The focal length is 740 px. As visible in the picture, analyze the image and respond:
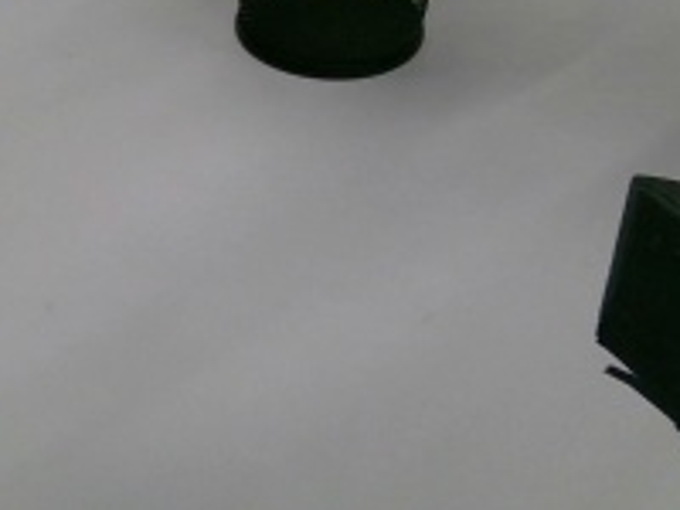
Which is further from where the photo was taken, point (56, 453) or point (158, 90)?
point (158, 90)

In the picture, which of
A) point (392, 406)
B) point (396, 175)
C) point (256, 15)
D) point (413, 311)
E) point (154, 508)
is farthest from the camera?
point (256, 15)

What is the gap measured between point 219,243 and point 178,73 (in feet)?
0.328

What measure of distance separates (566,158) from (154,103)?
0.156 m

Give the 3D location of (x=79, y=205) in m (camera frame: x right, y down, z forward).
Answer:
(-0.089, -0.016, 0.242)

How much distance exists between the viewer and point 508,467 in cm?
20.0

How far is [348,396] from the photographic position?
20.7 centimetres

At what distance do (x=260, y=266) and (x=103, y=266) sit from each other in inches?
1.95

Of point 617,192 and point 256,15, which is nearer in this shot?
point 617,192

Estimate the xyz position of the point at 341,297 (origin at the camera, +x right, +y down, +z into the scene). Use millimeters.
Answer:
(-1, 13, 230)

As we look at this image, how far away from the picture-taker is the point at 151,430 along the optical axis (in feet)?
0.628

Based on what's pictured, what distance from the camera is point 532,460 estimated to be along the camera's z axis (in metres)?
0.202

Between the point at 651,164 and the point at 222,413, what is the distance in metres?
0.185

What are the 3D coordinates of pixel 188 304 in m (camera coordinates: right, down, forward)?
(-0.046, 0.015, 0.220)

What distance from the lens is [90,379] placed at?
19.8 centimetres

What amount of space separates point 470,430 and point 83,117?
0.179 metres

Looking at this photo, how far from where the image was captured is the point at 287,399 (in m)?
0.203

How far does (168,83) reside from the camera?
29.5 cm

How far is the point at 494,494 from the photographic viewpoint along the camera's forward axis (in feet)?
0.639

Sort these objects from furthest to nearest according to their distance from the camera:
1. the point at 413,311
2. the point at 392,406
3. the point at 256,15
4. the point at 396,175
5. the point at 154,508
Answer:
the point at 256,15 → the point at 396,175 → the point at 413,311 → the point at 392,406 → the point at 154,508

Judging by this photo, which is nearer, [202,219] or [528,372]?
[528,372]

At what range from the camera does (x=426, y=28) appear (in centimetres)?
34.3

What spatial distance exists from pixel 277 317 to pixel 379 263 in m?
0.040
